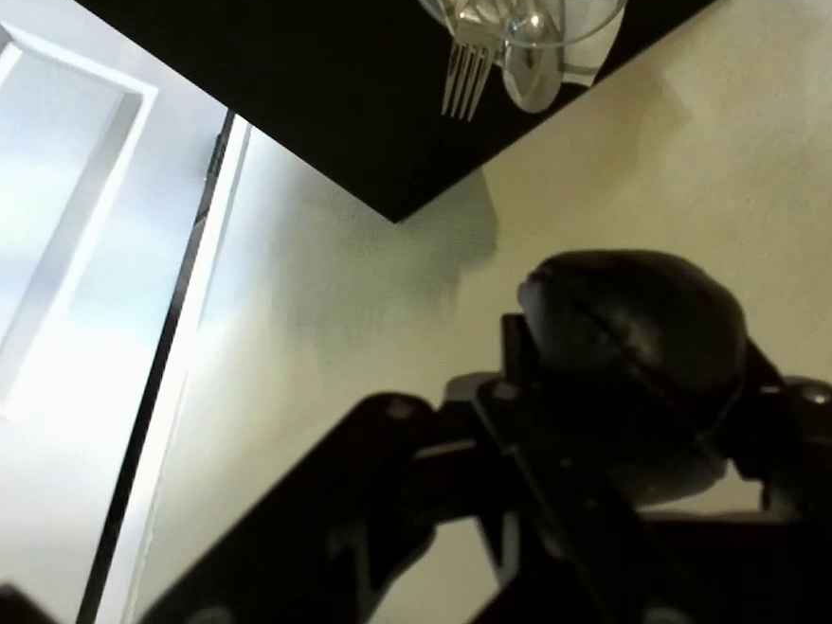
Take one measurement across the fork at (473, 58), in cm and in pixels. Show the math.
Real size ≈ 5.5 cm
Opposite edges: (464, 119), (479, 18)
Size in pixels = √((479 - 464)² + (119 - 18)²) = 102 px
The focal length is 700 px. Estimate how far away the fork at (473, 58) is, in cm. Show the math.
Distance from the camera = focal length × real size / size in pixels = 700 × 5.5 / 102 = 37.7 cm
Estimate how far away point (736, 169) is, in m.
0.417
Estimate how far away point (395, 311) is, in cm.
60.2
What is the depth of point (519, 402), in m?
0.123
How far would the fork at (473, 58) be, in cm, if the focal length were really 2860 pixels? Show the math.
Distance from the camera = focal length × real size / size in pixels = 2860 × 5.5 / 102 = 154.2 cm
